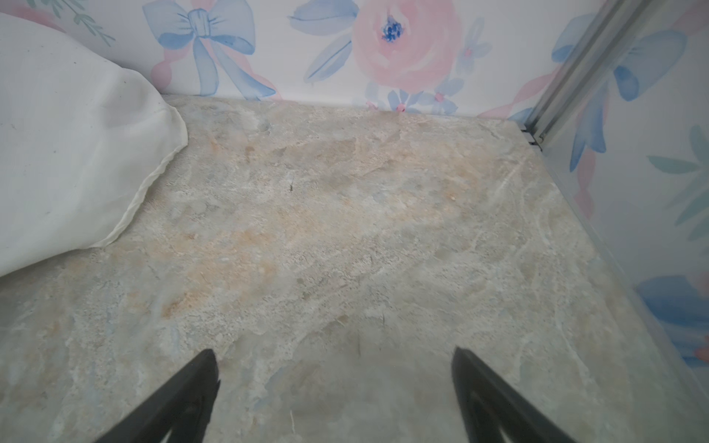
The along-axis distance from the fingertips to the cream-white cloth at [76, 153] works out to 16.3 centimetres.
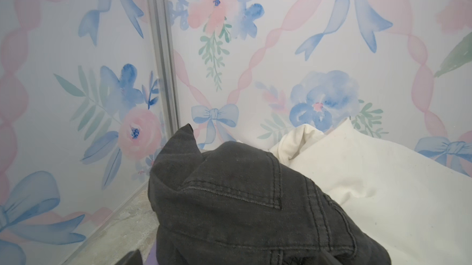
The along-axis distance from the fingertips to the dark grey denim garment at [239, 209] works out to 6.6 centimetres.
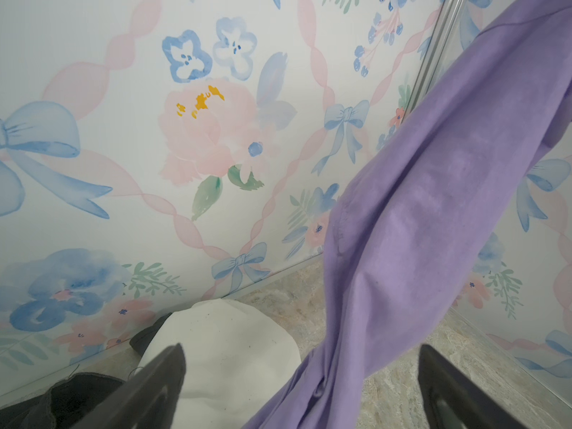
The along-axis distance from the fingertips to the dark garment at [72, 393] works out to 9.8 centimetres.
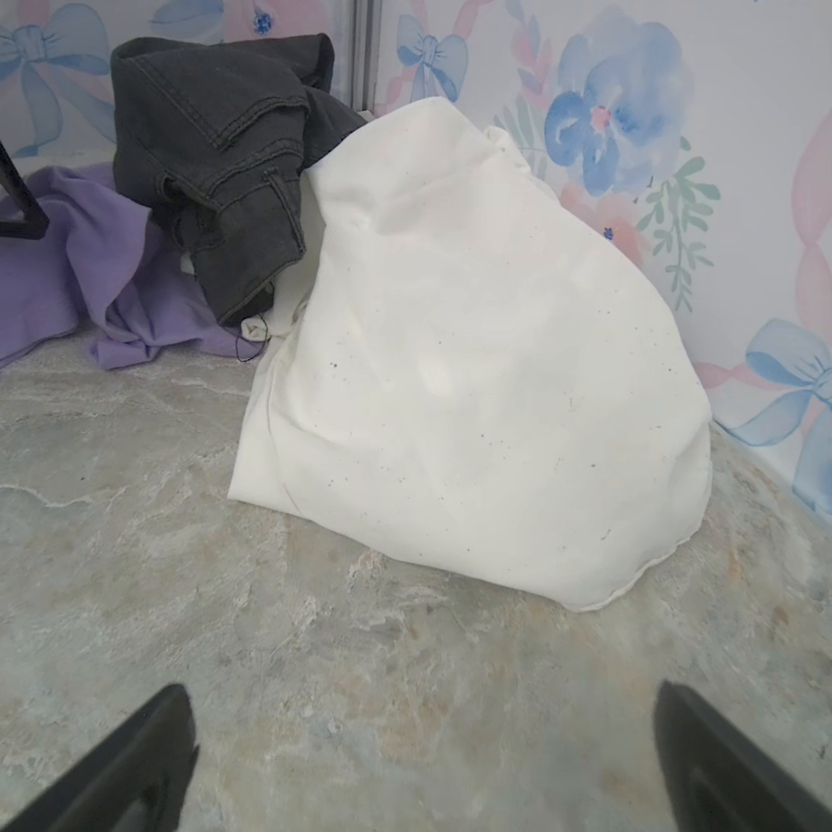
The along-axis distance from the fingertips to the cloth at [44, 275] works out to 30.6 centimetres.
